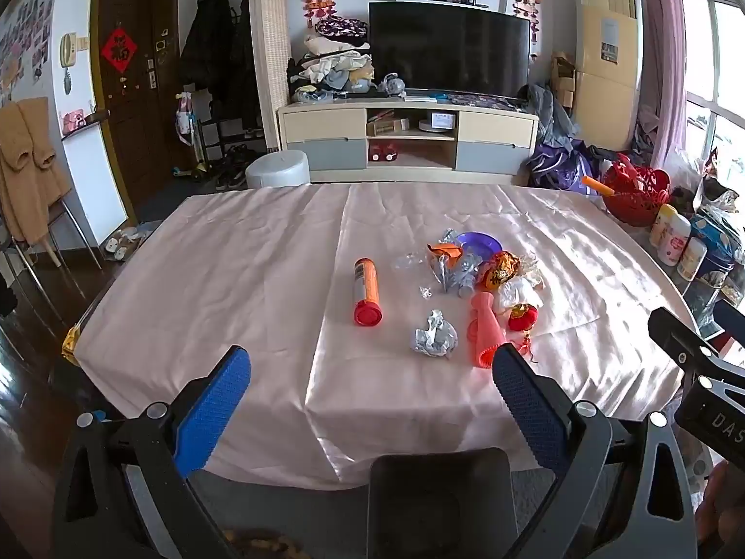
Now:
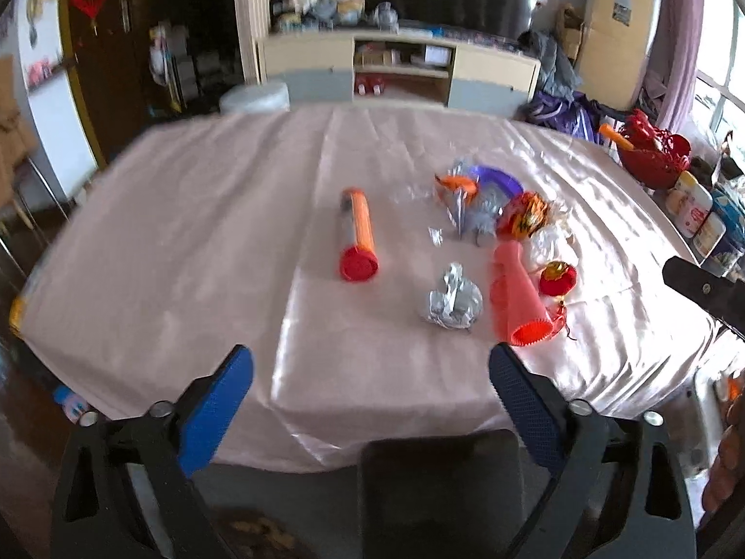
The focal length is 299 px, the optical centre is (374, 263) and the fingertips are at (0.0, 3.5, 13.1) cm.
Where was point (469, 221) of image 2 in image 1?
[452, 278]
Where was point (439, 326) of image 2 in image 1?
[424, 354]
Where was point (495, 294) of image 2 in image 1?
[470, 331]
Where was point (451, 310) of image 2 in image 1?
[432, 342]
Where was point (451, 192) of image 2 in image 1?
[437, 258]
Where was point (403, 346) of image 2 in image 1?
[397, 368]
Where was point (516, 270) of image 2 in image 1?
[486, 313]
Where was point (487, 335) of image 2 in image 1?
[462, 361]
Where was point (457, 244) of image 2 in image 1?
[443, 297]
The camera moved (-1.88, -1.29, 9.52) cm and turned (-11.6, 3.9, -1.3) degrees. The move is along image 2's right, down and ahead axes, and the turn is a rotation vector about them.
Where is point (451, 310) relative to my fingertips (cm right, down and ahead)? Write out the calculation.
Match in image 1: (432, 342)
Lens distortion: small
Corrected for the turn = (432, 342) rotated by (11.6, -3.9, 1.3) degrees = (409, 280)
Shift in x = 409 − 451 = -42 px
Pixels from centre = 409 − 374 = 35 px
Depth = (focal length × move right − pixels from centre × move ahead) / shift = (299 × (-1.88) − 35 × 9.52) / (-42) = (-562.12 − 333.2) / (-42) = -895.32 / (-42) = 21.3 cm
Right of the camera ≈ 5.7 cm
Down from the camera ≈ 3.5 cm
From the fingertips = (right, down, depth) − fingertips = (5.7, 3.5, 21.3) − (0.0, 3.5, 13.1) = (5.7, 0.0, 8.2) cm
Between the fingers? no
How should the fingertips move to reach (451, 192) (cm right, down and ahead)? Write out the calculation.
Match in image 1: (437, 258)
Lens distortion: small
Corrected for the turn = (437, 258) rotated by (11.6, -3.9, 1.3) degrees = (418, 198)
Shift in x = 418 − 451 = -33 px
Pixels from centre = 418 − 374 = 44 px
Depth = (focal length × move right − pixels from centre × move ahead) / shift = (299 × (-1.88) − 44 × 9.52) / (-33) = (-562.12 − 418.88) / (-33) = -981 / (-33) = 29.7 cm
Right of the camera ≈ 8.0 cm
Down from the camera ≈ -7.4 cm
From the fingertips = (right, down, depth) − fingertips = (8.0, -7.4, 29.7) − (0.0, 3.5, 13.1) = (8.0, -10.9, 16.6) cm
Between the fingers? no
